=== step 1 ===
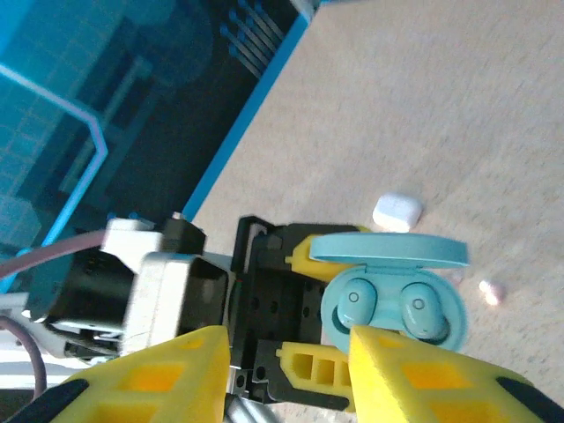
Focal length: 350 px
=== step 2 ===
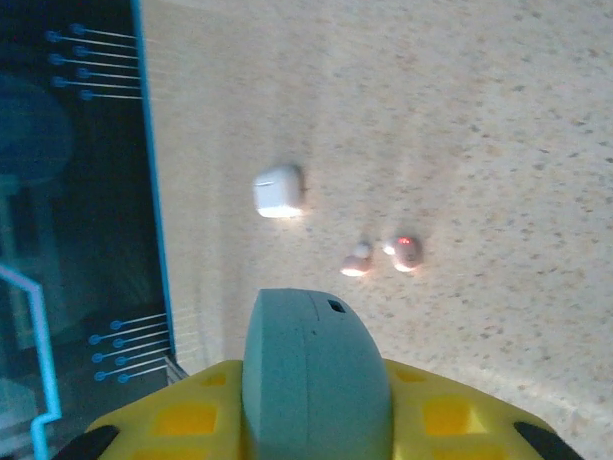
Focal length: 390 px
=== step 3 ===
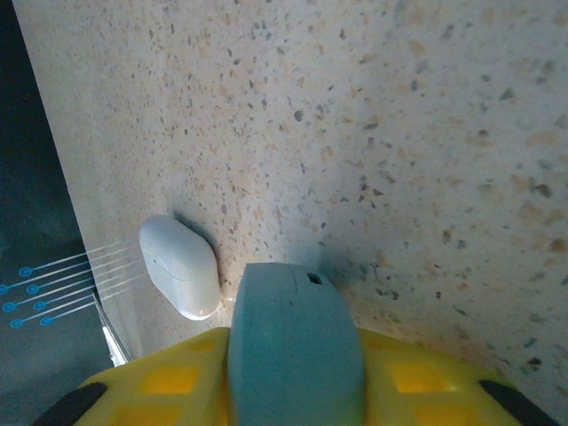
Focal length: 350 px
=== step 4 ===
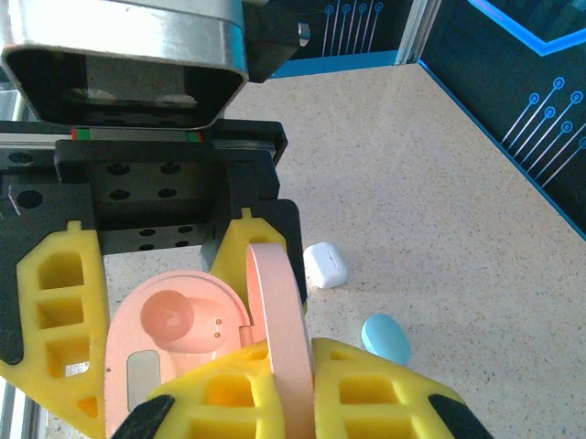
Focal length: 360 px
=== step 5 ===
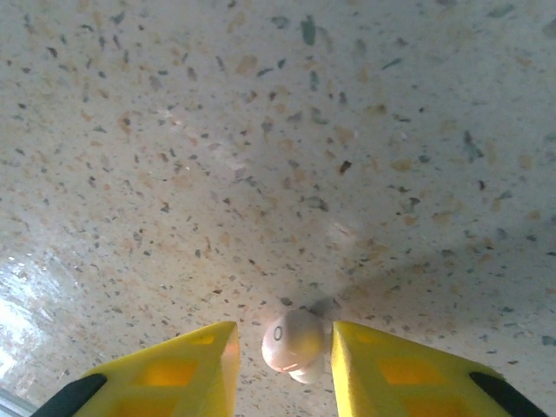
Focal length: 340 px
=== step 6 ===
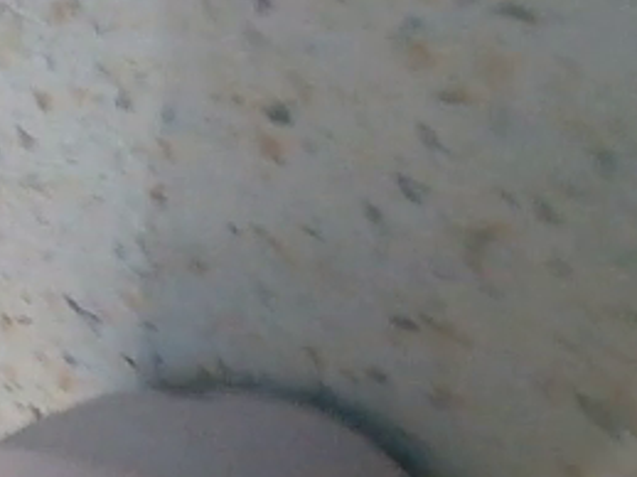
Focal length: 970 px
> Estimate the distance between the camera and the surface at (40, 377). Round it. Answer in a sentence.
Relative to the camera, the surface at (40, 377) sits at a depth of 13 cm.
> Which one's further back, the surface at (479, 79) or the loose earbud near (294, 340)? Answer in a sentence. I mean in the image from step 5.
In terms of distance to the camera, between the surface at (479, 79) and the loose earbud near (294, 340) the larger belongs to the loose earbud near (294, 340).
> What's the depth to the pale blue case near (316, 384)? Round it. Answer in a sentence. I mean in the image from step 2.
The depth of the pale blue case near (316, 384) is 7 cm.
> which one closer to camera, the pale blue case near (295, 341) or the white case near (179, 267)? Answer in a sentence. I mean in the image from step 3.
Of the white case near (179, 267) and the pale blue case near (295, 341), the one nearer the lens is the pale blue case.
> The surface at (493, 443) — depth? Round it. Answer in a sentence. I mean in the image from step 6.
The depth of the surface at (493, 443) is 8 cm.
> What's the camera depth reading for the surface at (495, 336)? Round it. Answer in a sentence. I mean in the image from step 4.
Measured from the camera, the surface at (495, 336) is 42 cm away.
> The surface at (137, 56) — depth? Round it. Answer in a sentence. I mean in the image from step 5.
The scene depth at the surface at (137, 56) is 8 cm.
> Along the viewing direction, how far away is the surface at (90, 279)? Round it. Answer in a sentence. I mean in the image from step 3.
Along the camera's viewing axis, the surface at (90, 279) is 66 cm out.
